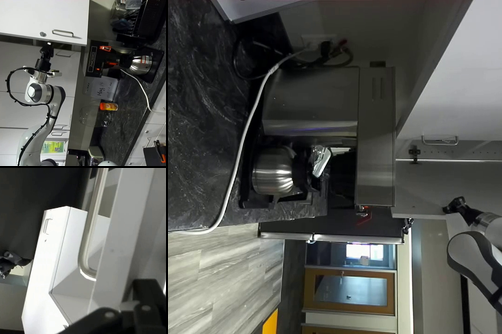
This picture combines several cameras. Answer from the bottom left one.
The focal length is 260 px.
Checking point (x=92, y=331) against point (x=128, y=299), the farther from the camera turns out to be point (x=128, y=299).
Point (x=12, y=320) is more remote from the camera than point (x=91, y=180) by 2.4 feet.
In this image, the depth of point (x=55, y=244) is roughly 4.9 feet.
In camera coordinates, point (x=4, y=228) has a depth of 6.7 feet.
The distance from the camera to point (x=62, y=182) is 7.1 feet.
distance from point (x=128, y=299) to point (x=62, y=182) is roughly 6.9 feet
The vector from point (x=12, y=320) to point (x=4, y=228) has a length of 4.4 feet.
